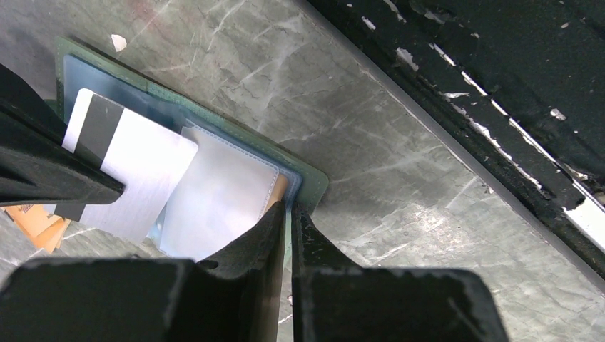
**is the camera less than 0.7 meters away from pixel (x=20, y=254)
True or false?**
True

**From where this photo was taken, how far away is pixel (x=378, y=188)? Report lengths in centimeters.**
Approximately 13.5 centimeters

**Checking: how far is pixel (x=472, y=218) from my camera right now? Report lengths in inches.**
Approximately 4.9 inches

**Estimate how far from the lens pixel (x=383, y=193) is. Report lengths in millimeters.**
Approximately 135 millimeters

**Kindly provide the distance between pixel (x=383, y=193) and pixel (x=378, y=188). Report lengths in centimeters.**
Approximately 0.3 centimeters

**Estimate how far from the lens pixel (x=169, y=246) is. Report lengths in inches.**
Approximately 7.3 inches

